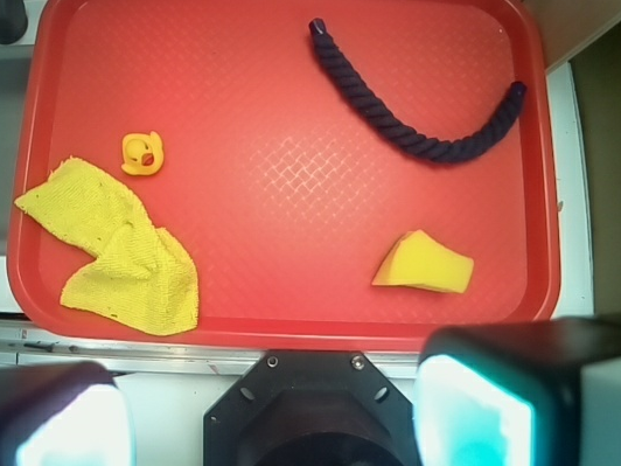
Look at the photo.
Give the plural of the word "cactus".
Cacti or cactuses

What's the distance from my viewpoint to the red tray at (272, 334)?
approx. 10.7 inches

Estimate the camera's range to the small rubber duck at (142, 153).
approx. 10.6 inches

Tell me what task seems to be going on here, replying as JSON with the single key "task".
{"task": "picking up or sorting small objects on a tray"}

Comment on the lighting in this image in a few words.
Bright, with overexposed glare near the bottom

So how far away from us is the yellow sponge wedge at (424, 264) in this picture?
approx. 10.6 inches

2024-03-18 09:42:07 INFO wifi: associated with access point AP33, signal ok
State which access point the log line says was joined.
The log line says access point AP33 was joined.

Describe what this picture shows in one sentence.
A gripper is positioned at the edge of a red tray that holds a yellow cloth, a small yellow duck, a dark twisted rope and a yellow wedge-shaped piece.

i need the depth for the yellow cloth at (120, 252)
approx. 9.9 inches

